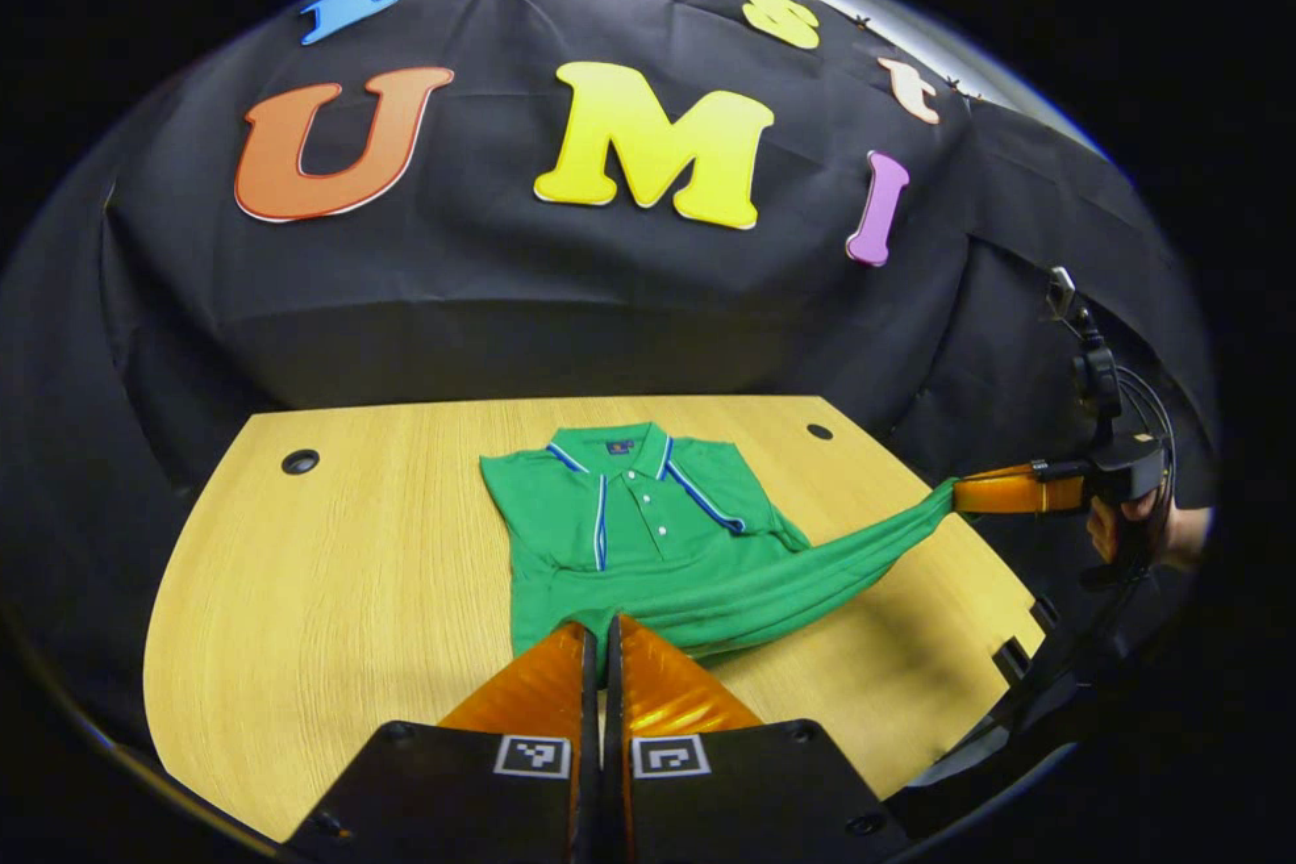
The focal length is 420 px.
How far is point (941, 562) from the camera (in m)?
0.41
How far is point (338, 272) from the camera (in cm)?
39.2
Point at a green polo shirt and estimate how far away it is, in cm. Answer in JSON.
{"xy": [650, 535], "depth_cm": 40.6}
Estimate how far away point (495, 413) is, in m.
0.58
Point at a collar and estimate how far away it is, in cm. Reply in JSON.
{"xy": [580, 443], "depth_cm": 52.2}
